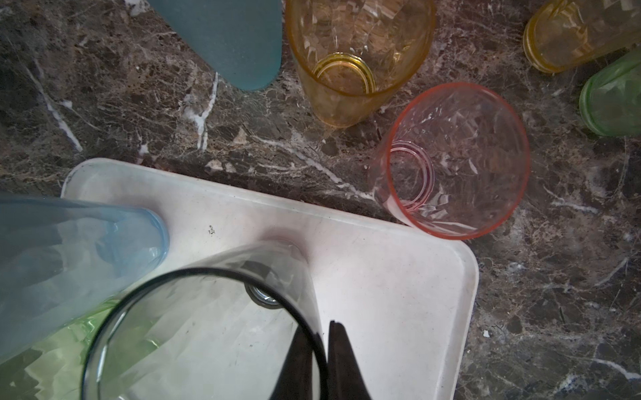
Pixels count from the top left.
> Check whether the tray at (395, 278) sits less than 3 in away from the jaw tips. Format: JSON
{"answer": false}
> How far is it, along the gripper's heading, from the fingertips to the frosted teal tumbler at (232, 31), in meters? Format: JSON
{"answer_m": 0.090}
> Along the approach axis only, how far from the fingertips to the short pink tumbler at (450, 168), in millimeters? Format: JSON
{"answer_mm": 151}
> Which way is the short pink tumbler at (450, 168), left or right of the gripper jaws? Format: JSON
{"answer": "right"}
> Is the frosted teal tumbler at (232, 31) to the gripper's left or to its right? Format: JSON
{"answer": "left"}
